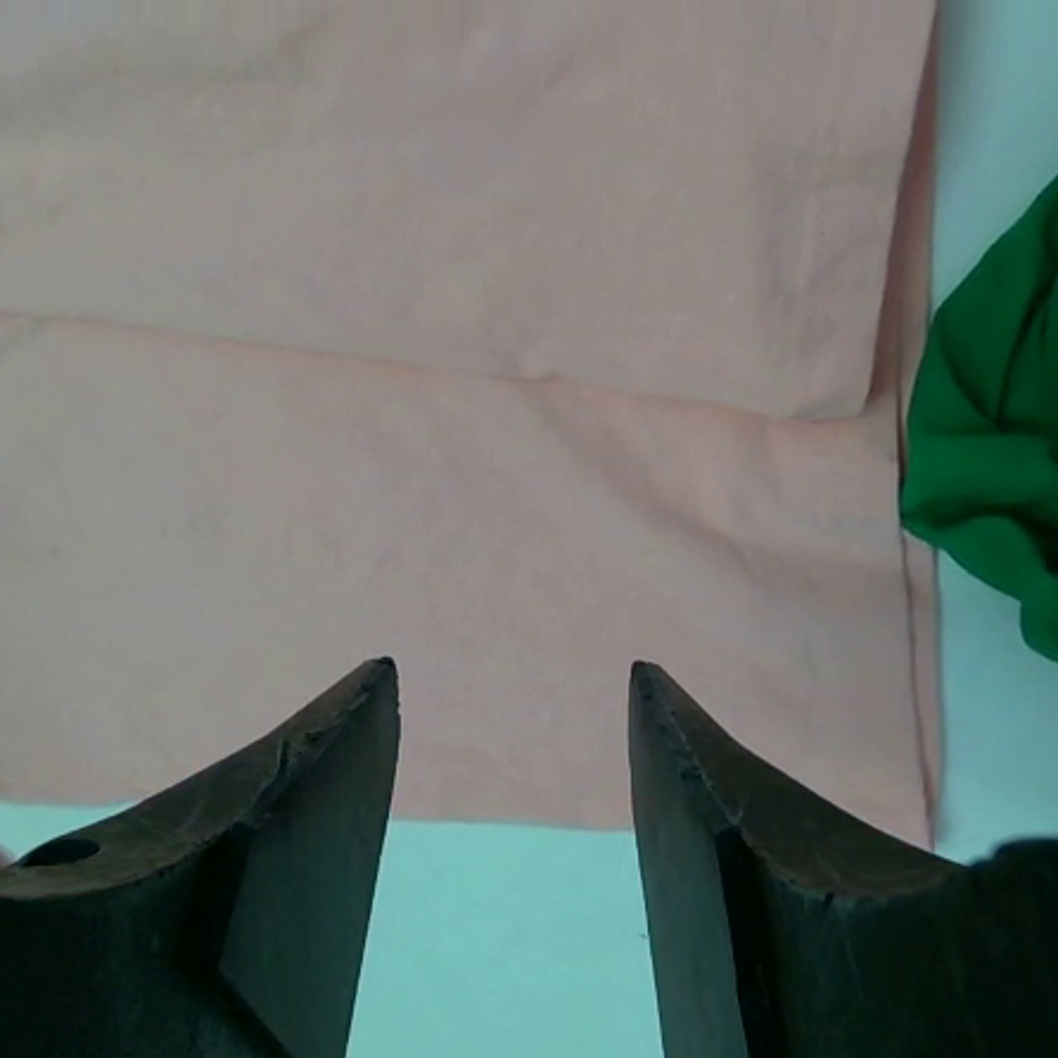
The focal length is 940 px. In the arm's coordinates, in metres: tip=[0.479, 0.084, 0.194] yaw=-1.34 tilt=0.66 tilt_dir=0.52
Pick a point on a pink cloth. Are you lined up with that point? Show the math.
Pink cloth: pixel (79, 551)
Going straight down, the gripper lands at: (647, 493)
Error right in the image: about -0.226 m
Error up in the image: about -0.031 m
Image right, in the arm's axes = (cos(yaw), sin(yaw)) = (cos(-1.34), sin(-1.34)) = (0.229, -0.973)
Image up, in the arm's axes = (-sin(yaw), cos(yaw)) = (0.973, 0.229)
Move = error right * image right + error up * image up = -0.226 * (0.229, -0.973) + (-0.031) * (0.973, 0.229) = (-0.082, 0.213) m
New position = tip + move = (0.479, 0.084) + (-0.082, 0.213) = (0.397, 0.297) m
Length of the move = sqrt((-0.082)^2 + 0.213^2) = 0.228 m
Lined up (within 0.02 m)? 0.228 >= 0.02, so no
